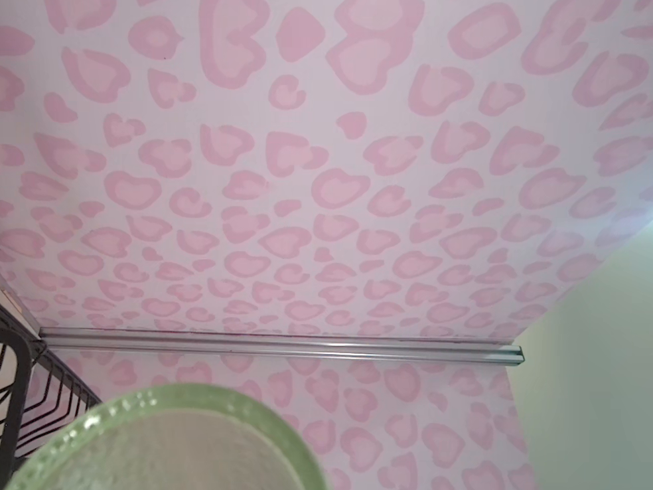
camera to pixel (x=14, y=11) distance pls -> About 342 millimeters from the camera.
Does pixel (x=381, y=452) or pixel (x=399, y=12) sit farther from the camera? -> Pixel (x=381, y=452) is farther.
Pick the nearer of pixel (x=17, y=394) and pixel (x=244, y=52). -> Going with pixel (x=17, y=394).
